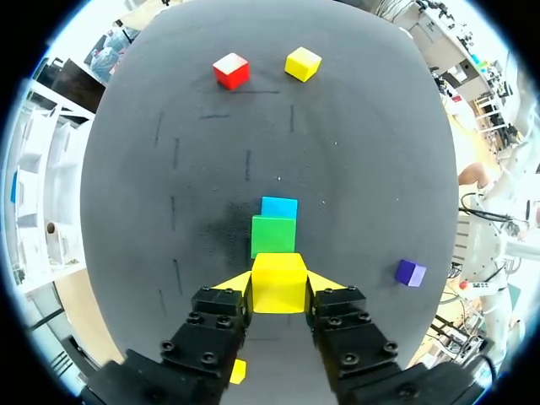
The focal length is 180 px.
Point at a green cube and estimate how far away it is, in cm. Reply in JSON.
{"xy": [273, 236], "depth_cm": 11.9}
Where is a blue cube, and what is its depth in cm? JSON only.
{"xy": [278, 207], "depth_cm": 15.1}
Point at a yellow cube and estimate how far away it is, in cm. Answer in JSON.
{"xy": [278, 274], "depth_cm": 9.2}
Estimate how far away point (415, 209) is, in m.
0.195
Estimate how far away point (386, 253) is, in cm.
19.2
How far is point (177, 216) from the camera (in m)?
0.171
